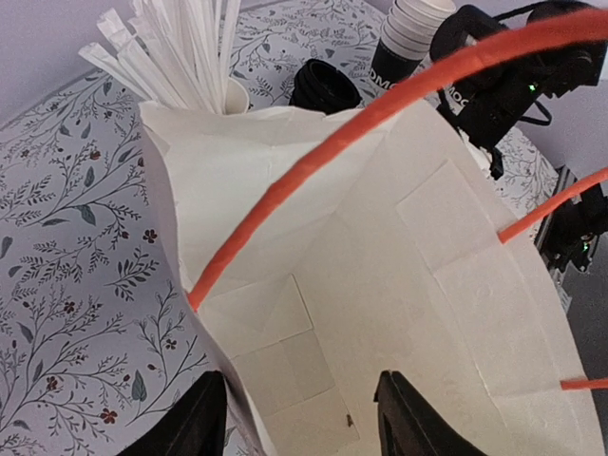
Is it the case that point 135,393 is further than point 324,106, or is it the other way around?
point 324,106

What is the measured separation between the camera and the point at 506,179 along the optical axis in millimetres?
511

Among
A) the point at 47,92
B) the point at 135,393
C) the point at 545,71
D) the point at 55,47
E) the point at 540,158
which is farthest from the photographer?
the point at 540,158

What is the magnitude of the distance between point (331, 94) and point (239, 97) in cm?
12.1

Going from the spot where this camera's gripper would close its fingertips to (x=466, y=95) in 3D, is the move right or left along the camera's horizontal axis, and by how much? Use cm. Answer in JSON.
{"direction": "right", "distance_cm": 18.0}

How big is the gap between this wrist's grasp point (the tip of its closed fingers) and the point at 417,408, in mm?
39

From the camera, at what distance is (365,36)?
23.56 inches

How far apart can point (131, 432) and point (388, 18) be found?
63.0 centimetres

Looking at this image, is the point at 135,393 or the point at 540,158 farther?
the point at 540,158

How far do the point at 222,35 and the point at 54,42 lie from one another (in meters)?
0.327

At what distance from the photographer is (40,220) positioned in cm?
31.6

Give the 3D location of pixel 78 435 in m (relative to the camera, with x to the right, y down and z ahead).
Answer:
(-0.235, 0.224, 0.234)

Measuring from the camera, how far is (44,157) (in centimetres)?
35.0

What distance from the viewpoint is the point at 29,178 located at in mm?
333

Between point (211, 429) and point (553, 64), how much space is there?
13.74 inches

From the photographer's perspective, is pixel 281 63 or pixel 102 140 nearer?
pixel 102 140

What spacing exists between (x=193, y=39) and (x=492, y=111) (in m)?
0.300

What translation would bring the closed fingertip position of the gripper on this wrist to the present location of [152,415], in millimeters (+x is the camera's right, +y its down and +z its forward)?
(-152, 144, 172)

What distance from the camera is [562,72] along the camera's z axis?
20.2 cm

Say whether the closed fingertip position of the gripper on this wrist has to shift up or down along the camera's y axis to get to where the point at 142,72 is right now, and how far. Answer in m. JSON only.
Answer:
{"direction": "up", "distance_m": 0.174}

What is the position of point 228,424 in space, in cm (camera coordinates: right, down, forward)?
(-7.4, 20.3, 27.9)

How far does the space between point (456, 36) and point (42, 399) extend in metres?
0.556

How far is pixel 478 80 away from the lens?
0.860 feet

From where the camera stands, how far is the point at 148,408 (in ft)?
0.881

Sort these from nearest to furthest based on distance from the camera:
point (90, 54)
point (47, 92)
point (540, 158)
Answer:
point (90, 54) → point (47, 92) → point (540, 158)

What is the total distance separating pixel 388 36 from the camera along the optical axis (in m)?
0.429

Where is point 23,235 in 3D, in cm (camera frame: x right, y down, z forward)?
(-35.0, 1.5, 30.3)
